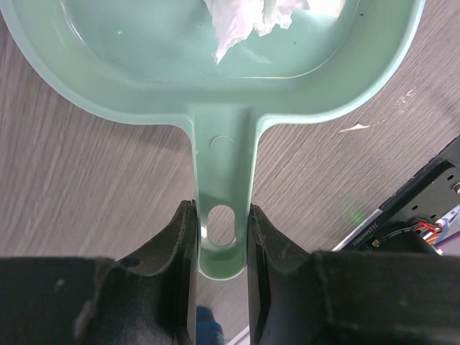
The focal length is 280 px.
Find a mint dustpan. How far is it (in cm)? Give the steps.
Pixel: (131, 61)
Endpoints: (212, 25), (212, 277)
Apparent size = 277 − 25 = 252 px
True size ≈ 11.3 cm
Distance from the camera = focal length × true size ÷ apparent size = 280 × 11.3 ÷ 252 = 12.6 cm
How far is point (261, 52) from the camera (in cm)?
12.4
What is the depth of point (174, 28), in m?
0.117
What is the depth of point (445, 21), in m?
0.164
